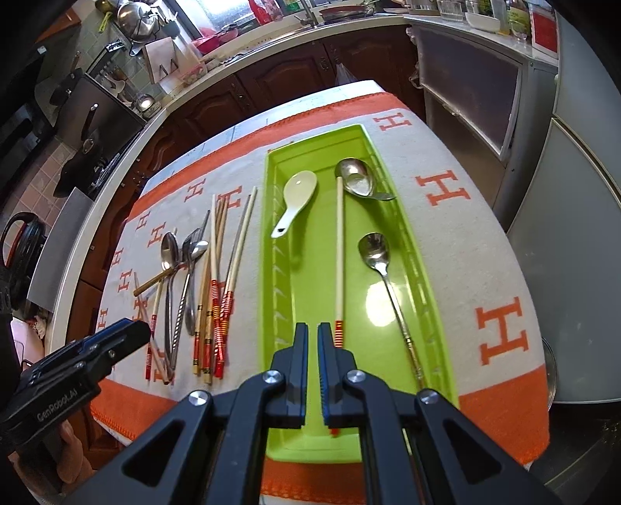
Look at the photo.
The Euclidean distance from the surface at (127, 364) to the surface at (427, 386) measures thirty-eight centimetres.
Given the surface at (458, 202) and the surface at (440, 130), the farther one from the lens is the surface at (440, 130).
The picture puts the surface at (325, 459) at a depth of ten centimetres.
The surface at (427, 386) has a depth from the camera of fourteen centimetres.
Judging by eye, the surface at (385, 254) is nineteen centimetres from the camera.
